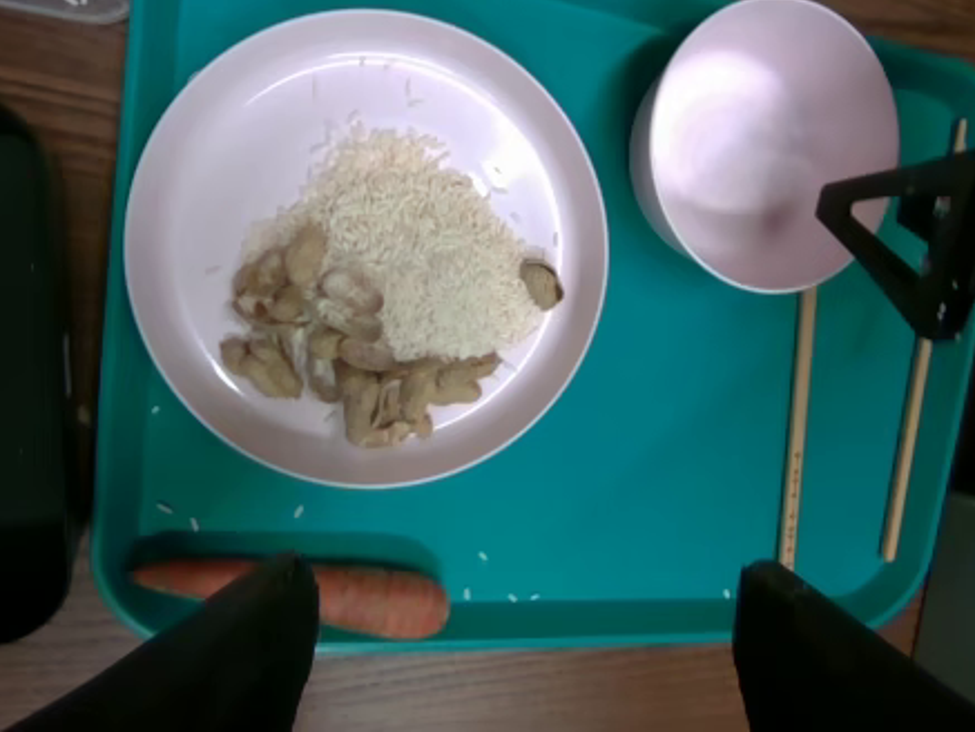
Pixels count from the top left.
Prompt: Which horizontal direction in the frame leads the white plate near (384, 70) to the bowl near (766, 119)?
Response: right

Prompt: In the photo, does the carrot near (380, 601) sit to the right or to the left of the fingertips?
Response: left

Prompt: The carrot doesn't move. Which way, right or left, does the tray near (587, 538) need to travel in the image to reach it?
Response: left

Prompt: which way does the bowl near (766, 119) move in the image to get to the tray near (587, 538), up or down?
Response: down

